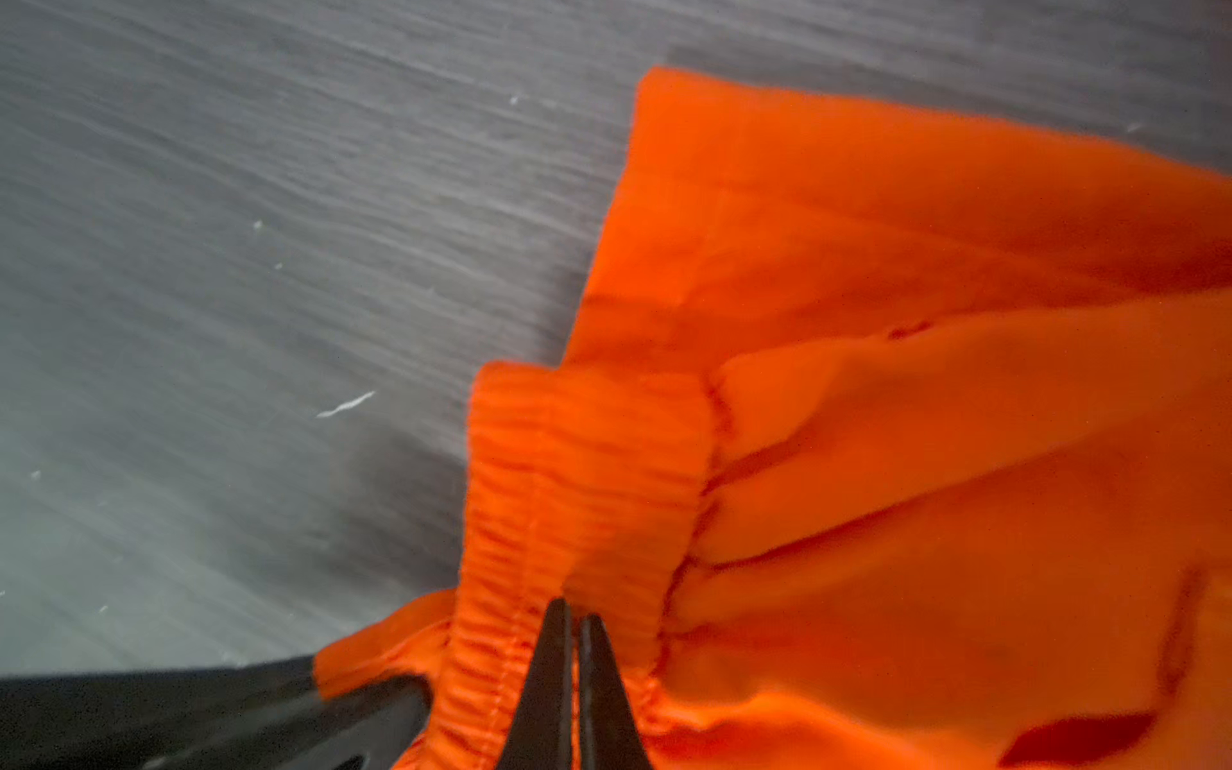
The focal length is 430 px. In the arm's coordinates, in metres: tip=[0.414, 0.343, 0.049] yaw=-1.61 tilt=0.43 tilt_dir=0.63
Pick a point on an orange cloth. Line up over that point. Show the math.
Orange cloth: at (866, 458)
Where the gripper would land: (611, 568)
Error right in the picture ~ 0.055 m
Error up in the picture ~ 0.038 m
Picture right, in the arm's axes = (cos(yaw), sin(yaw)) = (cos(-1.61), sin(-1.61)) = (-0.039, -0.999)
Picture up, in the arm's axes = (-sin(yaw), cos(yaw)) = (0.999, -0.039)
Move = error right * picture right + error up * picture up = 0.055 * (-0.039, -0.999) + 0.038 * (0.999, -0.039) = (0.036, -0.056) m
New position = tip + move = (0.414, 0.343) + (0.036, -0.056) = (0.450, 0.287) m
Distance to move = sqrt(0.036**2 + (-0.056)**2) = 0.067 m
Lined up before moving (within 0.02 m)? 0.067 >= 0.02, so no
